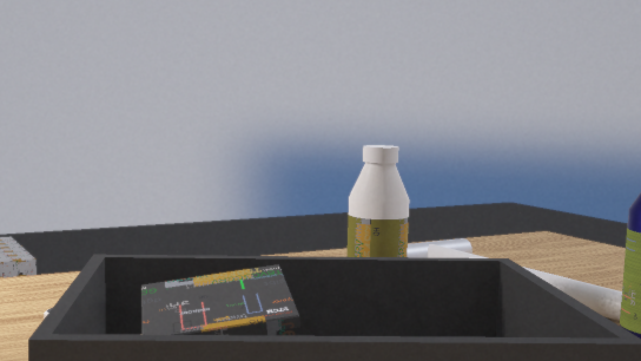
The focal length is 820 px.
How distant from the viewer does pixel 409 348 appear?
1.319ft

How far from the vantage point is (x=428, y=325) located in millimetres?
602

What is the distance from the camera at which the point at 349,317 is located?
0.595m

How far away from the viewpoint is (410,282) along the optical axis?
59.7 cm

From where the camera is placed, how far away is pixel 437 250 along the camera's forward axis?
0.907 meters

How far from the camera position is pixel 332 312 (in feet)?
1.945

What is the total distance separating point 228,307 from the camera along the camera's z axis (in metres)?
0.468

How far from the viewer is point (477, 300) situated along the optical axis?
0.604 m
